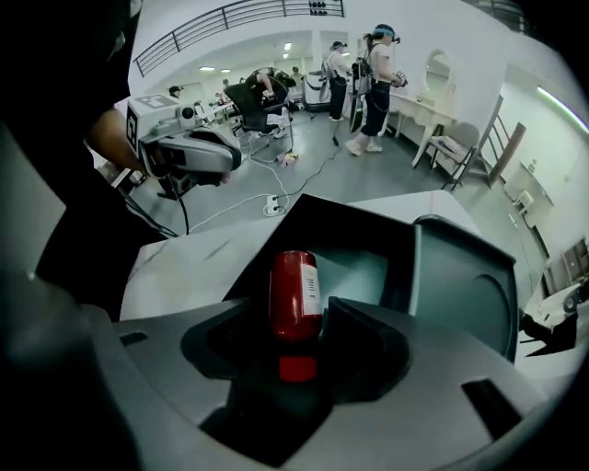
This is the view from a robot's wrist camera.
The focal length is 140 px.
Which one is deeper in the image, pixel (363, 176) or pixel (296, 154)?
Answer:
Pixel (296, 154)
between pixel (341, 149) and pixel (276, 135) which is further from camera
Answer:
Pixel (276, 135)
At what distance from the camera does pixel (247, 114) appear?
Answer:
4.3 feet
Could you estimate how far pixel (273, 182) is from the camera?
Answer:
4.7 feet
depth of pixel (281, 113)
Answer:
4.5 feet
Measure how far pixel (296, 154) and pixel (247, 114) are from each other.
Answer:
2.6 feet
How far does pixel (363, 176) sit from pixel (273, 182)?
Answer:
3.3 feet
